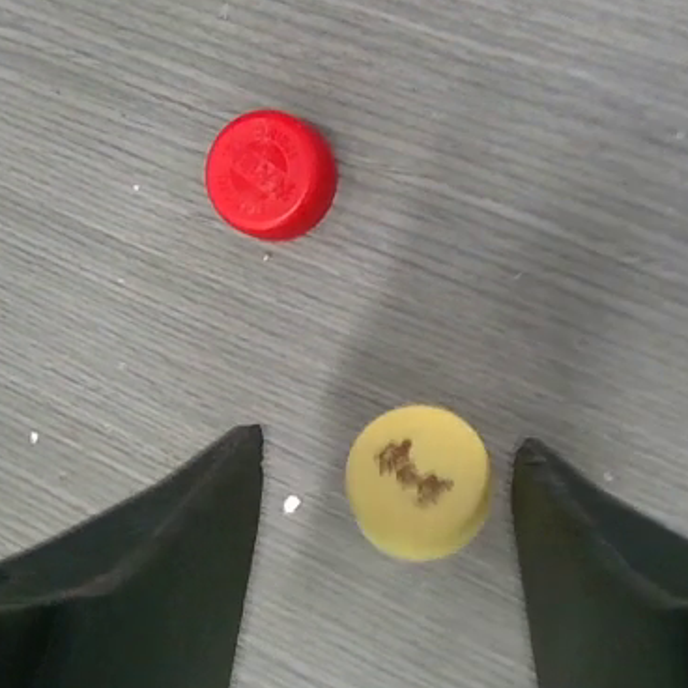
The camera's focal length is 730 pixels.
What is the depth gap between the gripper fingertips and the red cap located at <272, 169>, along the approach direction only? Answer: 6.8 centimeters
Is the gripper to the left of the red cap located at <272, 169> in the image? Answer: nope
